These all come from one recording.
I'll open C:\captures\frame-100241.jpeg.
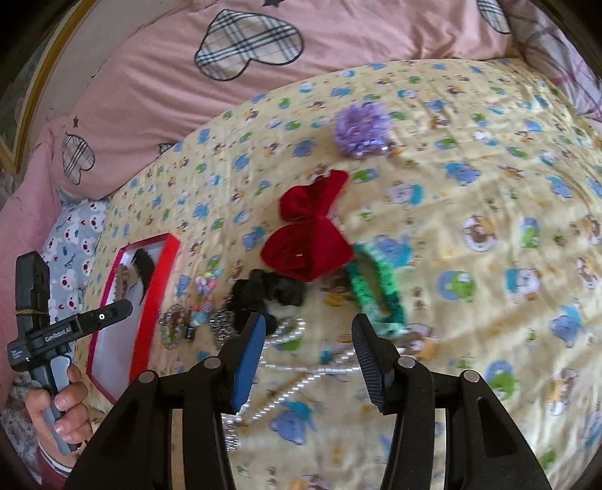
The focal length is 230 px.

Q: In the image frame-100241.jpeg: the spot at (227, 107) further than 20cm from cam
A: Yep
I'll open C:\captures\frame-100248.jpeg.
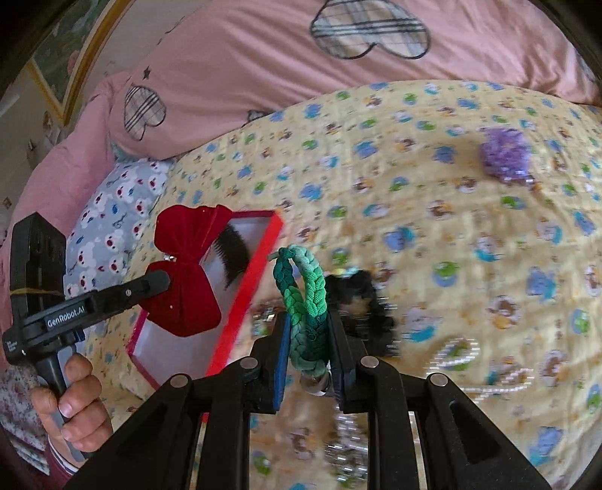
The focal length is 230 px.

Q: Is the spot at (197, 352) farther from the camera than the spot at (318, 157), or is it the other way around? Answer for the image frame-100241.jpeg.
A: The spot at (318, 157)
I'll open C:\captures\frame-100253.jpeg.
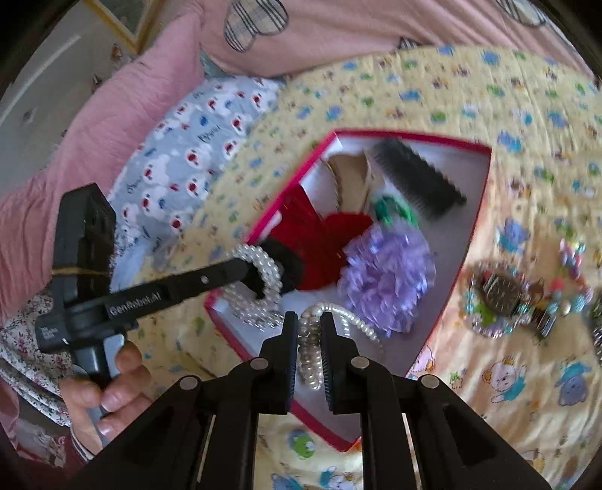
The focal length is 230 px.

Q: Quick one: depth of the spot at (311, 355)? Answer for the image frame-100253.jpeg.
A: 11.9cm
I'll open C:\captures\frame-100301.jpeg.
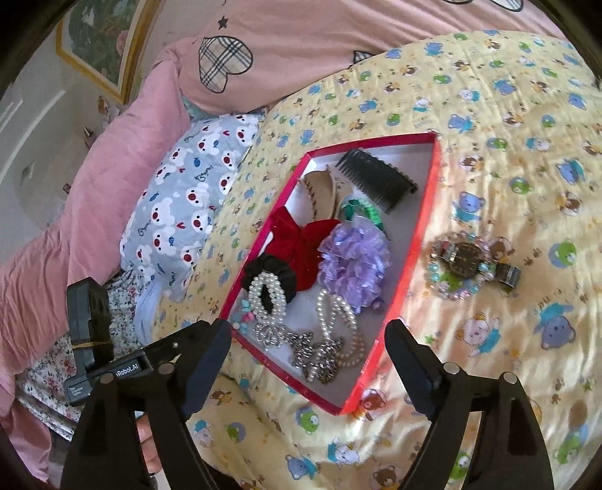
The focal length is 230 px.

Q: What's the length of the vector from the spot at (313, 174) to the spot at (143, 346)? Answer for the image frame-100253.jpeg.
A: 40.3cm
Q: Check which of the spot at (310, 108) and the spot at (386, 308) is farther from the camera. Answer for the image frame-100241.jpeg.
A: The spot at (310, 108)
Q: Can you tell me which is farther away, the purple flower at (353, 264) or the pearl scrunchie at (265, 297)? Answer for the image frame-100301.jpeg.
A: The pearl scrunchie
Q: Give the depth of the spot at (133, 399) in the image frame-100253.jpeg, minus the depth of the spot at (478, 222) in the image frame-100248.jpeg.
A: -6.8cm
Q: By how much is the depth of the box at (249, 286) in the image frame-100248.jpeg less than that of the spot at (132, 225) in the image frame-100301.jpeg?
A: 23.1cm
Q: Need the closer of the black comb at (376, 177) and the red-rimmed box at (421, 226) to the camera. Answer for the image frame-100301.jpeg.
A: The red-rimmed box
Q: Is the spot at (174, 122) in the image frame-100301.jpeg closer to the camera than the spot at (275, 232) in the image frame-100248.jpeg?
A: Nope
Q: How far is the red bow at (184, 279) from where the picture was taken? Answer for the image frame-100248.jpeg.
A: 17.0cm
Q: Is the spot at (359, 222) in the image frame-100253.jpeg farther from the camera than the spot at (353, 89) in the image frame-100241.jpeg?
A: Nope
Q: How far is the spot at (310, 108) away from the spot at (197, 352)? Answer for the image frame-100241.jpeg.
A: 38.1cm
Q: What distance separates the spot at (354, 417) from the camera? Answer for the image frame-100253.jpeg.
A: 14.0cm
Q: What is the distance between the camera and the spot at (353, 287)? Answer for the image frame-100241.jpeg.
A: 17.0cm
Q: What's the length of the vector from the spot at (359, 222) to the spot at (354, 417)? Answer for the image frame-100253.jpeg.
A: 15.9cm
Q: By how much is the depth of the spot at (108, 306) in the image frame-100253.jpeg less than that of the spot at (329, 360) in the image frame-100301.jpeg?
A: 10.2cm
